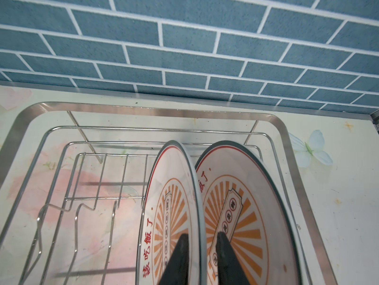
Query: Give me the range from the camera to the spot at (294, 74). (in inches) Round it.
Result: 13 in.
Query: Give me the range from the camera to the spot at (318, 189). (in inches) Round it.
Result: 11 in.
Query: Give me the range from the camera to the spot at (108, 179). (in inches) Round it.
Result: 11 in.
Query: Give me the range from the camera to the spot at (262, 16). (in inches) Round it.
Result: 9 in.
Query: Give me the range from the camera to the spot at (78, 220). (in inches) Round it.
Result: 9 in.
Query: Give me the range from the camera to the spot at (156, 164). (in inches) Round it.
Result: 7 in.
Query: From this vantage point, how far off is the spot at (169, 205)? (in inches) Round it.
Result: 6 in.
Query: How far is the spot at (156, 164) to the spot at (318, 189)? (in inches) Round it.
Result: 12 in.
